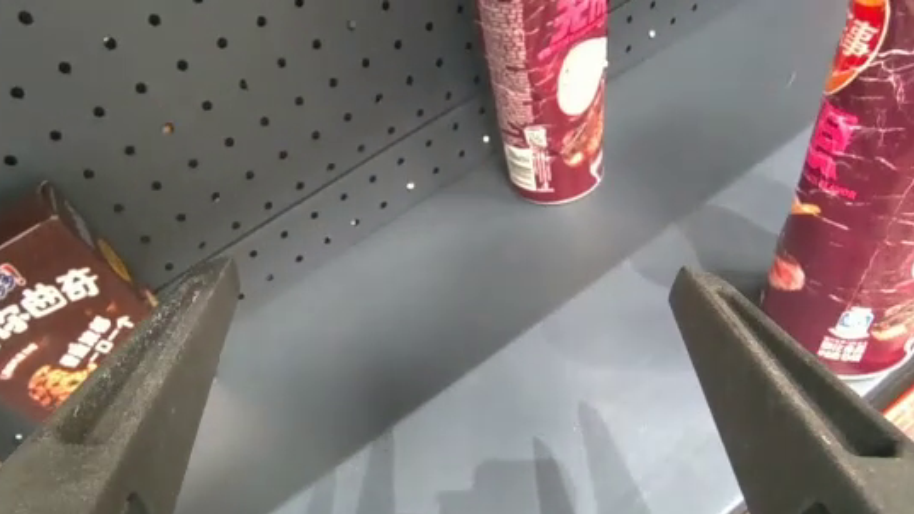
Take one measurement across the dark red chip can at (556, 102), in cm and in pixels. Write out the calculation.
Physical size ≈ 6.8 cm
Edge pixels: (496, 102), (603, 102)
Size in pixels = 603 - 496 = 107 px
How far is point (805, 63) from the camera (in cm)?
43.5
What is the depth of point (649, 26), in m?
0.49
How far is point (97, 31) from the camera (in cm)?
27.2
